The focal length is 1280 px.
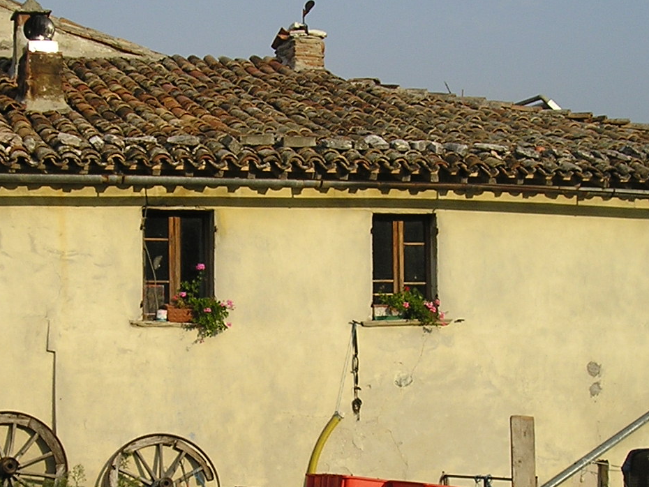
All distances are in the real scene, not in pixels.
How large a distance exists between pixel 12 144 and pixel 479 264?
219 inches

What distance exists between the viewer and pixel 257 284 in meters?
14.4

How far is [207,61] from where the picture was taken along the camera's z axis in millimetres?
19336

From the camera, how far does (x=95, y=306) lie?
13.8 metres

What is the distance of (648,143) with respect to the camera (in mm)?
17028

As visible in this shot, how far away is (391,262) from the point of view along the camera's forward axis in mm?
15030

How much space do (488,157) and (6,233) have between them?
18.1 feet

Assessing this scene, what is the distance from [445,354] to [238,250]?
108 inches

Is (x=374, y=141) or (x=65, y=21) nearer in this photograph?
(x=374, y=141)

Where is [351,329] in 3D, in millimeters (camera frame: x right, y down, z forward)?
(306, 986, 14567)

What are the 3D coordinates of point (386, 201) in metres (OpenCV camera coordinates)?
(0.71, -0.48, 14.77)

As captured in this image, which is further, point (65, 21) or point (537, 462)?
point (65, 21)

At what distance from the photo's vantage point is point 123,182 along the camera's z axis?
13.7 m

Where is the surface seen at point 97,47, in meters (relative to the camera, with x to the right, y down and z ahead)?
(-3.55, -3.05, 20.06)

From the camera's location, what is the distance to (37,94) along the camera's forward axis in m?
15.4

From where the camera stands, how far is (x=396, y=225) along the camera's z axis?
1510 cm

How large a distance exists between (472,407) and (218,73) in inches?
256

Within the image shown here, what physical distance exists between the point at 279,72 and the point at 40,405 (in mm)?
7401

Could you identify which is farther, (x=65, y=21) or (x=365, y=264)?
(x=65, y=21)

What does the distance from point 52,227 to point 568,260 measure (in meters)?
6.17

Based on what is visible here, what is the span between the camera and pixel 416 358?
582 inches
